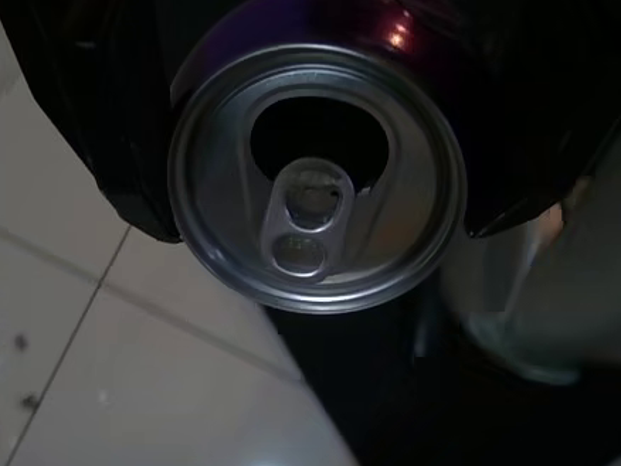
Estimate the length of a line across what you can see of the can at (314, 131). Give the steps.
Actual span ≈ 4.1 cm
Endpoints: (176, 131), (454, 131)
Apparent span = 454 - 176 = 278 px
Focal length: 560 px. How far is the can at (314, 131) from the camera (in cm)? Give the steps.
Depth = focal length * actual span / apparent span = 560 * 4.1 / 278 = 8.3 cm
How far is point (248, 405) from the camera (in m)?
0.685
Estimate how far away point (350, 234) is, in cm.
9.5
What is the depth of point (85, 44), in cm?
6.5
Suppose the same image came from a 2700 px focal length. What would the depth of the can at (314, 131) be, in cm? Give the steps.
Depth = focal length * actual span / apparent span = 2700 * 4.1 / 278 = 39.8 cm
